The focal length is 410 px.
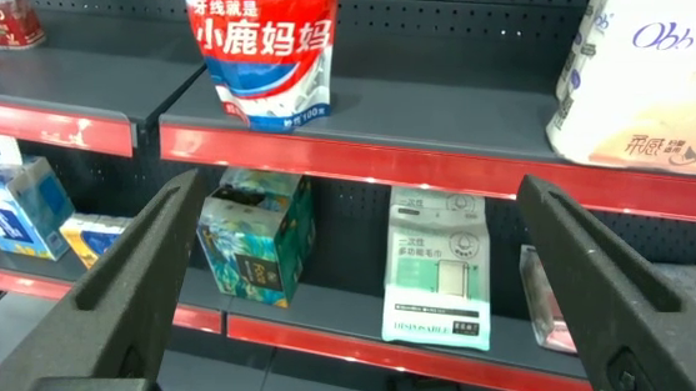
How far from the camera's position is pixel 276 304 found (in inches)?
26.47

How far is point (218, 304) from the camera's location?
66.2cm

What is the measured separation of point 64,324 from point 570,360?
29.22 inches

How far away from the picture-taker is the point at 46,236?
0.671 metres

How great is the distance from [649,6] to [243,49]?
32.3cm

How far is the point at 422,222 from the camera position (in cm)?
69.9

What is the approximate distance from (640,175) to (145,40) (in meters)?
0.619

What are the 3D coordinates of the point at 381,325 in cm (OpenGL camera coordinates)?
(5.4, -21.2, -66.5)

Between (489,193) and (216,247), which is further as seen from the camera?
(216,247)

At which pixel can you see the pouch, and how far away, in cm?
[266,43], 37.1 cm

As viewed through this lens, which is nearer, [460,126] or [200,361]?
[460,126]

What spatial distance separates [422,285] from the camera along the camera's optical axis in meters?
0.656

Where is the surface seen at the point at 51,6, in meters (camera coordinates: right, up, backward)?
(-0.480, 0.306, -0.651)

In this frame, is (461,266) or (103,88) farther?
(461,266)

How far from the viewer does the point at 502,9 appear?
56.9cm

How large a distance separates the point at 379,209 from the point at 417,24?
0.355 metres

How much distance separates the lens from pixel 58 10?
652 millimetres

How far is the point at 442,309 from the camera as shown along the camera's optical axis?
2.125ft
